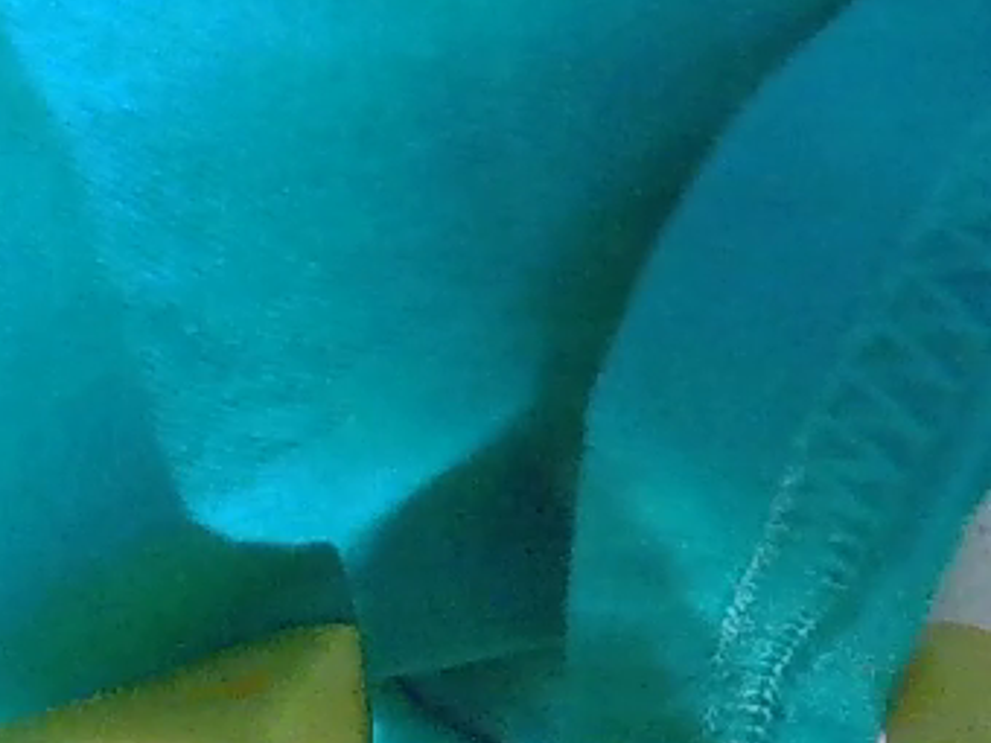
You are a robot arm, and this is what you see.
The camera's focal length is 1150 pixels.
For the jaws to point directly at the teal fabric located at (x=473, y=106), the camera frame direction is up.
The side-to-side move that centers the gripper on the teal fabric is 13 mm to the left.
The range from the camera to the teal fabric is 95 mm.
